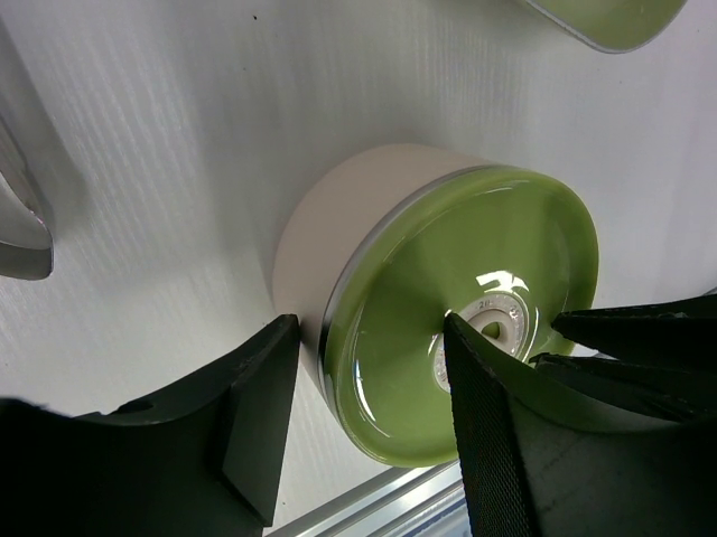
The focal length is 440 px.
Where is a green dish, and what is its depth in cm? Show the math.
Location: (494, 232)
Opposite edges: (337, 416), (574, 194)
Apparent size = √((574 - 337)² + (416 - 194)²) = 325 px
Actual size ≈ 10.8 cm
Depth = focal length · actual size / apparent size = 440 · 10.8 / 325 = 14.6 cm
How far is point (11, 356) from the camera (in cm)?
15.0
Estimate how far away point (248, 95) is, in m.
0.154
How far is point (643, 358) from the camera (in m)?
0.151
